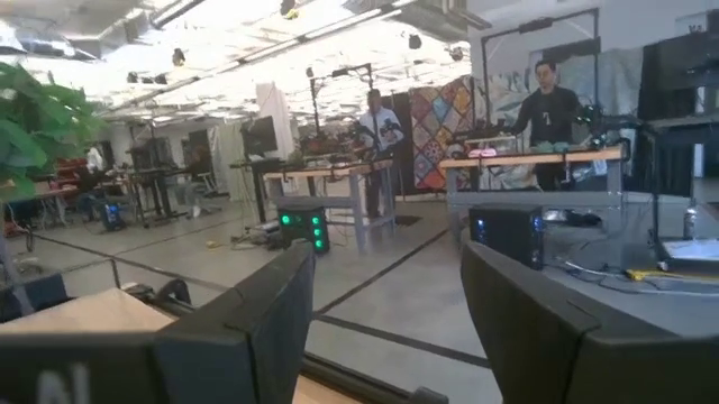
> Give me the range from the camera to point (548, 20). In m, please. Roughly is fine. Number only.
3.5
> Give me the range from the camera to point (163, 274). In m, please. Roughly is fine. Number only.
3.6
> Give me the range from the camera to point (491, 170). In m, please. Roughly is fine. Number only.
3.1
